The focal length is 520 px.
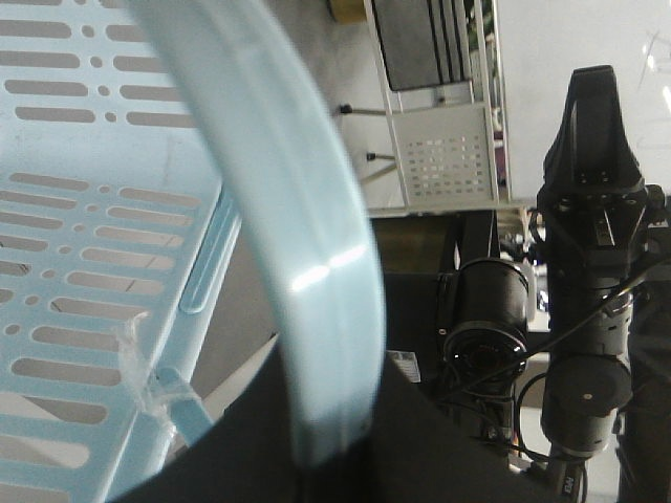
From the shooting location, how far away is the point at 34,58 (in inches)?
12.43

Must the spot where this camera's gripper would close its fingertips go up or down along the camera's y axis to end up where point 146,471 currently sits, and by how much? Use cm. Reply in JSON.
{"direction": "down", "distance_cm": 6.6}

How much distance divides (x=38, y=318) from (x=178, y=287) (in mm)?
67

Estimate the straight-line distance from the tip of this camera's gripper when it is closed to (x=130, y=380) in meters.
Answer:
0.145

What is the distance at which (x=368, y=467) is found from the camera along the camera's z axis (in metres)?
0.072

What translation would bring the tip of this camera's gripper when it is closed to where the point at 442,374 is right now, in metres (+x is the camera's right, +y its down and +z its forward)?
(0.098, 0.086, 0.303)

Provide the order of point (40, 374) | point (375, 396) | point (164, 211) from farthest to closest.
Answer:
point (164, 211) > point (40, 374) > point (375, 396)

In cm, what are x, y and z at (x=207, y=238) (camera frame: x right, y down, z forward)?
(-7.0, 0.4, 31.1)

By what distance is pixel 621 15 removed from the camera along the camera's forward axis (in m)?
1.604

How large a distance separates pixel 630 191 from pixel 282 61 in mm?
312

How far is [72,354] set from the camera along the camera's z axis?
24.4 centimetres

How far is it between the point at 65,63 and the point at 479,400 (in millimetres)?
377

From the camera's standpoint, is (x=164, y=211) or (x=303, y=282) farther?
(x=164, y=211)

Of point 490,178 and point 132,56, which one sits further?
point 490,178

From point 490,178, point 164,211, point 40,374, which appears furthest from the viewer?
point 490,178

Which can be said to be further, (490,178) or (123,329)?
(490,178)

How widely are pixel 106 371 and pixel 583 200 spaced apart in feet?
0.952

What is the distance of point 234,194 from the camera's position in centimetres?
6.7

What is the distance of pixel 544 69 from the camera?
176.9cm

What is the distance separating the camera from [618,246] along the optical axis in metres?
0.327

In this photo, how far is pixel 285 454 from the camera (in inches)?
2.68

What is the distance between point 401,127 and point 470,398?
178.8 cm

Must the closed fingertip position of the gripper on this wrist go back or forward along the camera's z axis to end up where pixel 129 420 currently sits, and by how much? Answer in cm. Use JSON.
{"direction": "forward", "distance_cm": 10.3}

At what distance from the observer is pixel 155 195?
0.307 m

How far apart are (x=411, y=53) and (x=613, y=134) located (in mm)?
1681

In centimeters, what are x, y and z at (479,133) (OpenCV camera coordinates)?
(59.9, -37.8, 198.1)

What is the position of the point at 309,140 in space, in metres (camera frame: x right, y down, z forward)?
(-0.002, -0.012, 0.068)
